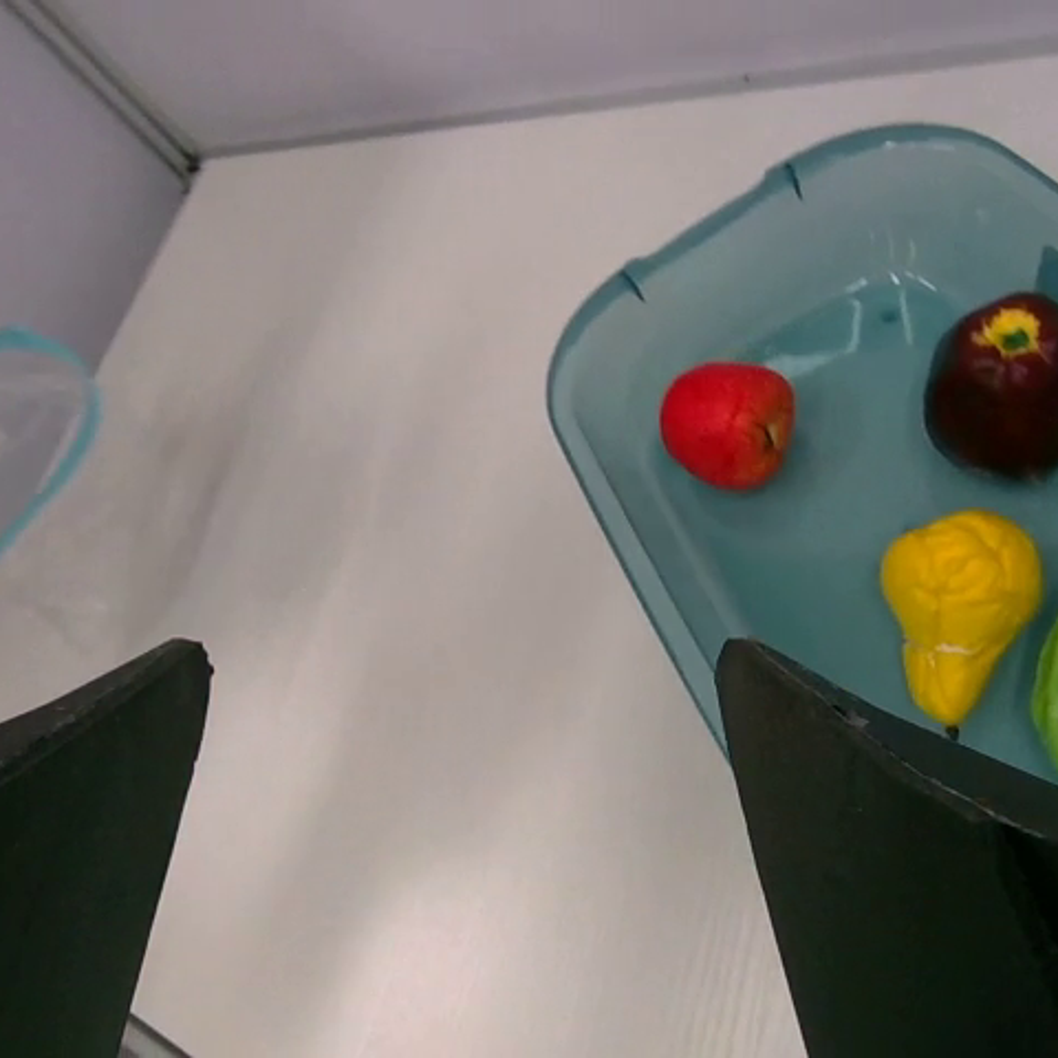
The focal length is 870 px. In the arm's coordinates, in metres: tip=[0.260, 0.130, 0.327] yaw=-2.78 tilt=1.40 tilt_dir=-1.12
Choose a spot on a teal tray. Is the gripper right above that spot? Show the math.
Teal tray: pixel (827, 276)
Going straight down, the gripper lands at: (768, 874)
Error right in the picture ≈ 0.084 m
Error up in the picture ≈ 0.308 m
Picture right, in the arm's axes = (cos(yaw), sin(yaw)) = (cos(-2.78), sin(-2.78)) = (-0.935, -0.354)
Picture up, in the arm's axes = (-sin(yaw), cos(yaw)) = (0.354, -0.935)
Move = error right · picture right + error up · picture up = 0.084 · (-0.935, -0.354) + 0.308 · (0.354, -0.935) = (0.030, -0.318) m
Goal = tip + move = (0.260, 0.130) + (0.030, -0.318) = (0.290, -0.188) m
Length of the move = √(0.030² + (-0.318)²) = 0.319 m
Lined up (within 0.02 m)? 0.319 ≥ 0.02, so no
